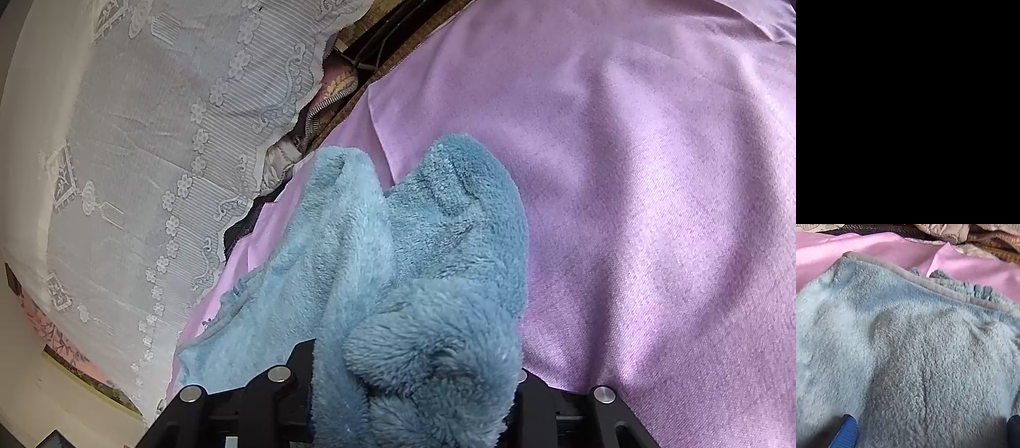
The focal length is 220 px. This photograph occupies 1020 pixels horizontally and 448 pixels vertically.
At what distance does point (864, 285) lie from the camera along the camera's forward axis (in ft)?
0.587

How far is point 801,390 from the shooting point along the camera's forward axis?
0.113 meters

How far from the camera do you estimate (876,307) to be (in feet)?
0.578

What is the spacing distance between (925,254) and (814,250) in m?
0.187

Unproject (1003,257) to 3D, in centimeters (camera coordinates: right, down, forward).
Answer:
(22.0, -19.3, 46.1)

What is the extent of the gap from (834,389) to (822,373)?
0.55 inches

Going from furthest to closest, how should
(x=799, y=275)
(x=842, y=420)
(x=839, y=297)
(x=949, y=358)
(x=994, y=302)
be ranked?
(x=799, y=275) > (x=994, y=302) > (x=839, y=297) > (x=949, y=358) > (x=842, y=420)

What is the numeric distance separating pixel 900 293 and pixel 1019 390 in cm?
12.2

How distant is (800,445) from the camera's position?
9.2cm

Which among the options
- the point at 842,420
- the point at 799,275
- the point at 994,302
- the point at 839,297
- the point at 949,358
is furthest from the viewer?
the point at 799,275

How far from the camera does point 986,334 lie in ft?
0.500

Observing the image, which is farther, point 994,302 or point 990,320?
point 994,302

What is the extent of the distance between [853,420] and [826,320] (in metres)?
0.078

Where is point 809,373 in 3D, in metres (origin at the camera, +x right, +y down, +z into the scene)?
(-0.060, 0.021, 0.122)

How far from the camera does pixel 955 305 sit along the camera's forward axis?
19.3cm

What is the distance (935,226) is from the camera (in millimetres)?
475

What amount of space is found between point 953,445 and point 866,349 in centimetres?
8.0

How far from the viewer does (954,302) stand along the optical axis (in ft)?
0.640

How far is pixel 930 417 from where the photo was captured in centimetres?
10.4

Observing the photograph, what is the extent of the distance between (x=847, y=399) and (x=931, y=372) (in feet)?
0.166

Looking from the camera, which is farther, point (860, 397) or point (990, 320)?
point (990, 320)

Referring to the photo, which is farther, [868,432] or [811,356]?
[811,356]

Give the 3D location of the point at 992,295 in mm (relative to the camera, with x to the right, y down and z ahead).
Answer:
(87, -44, 214)
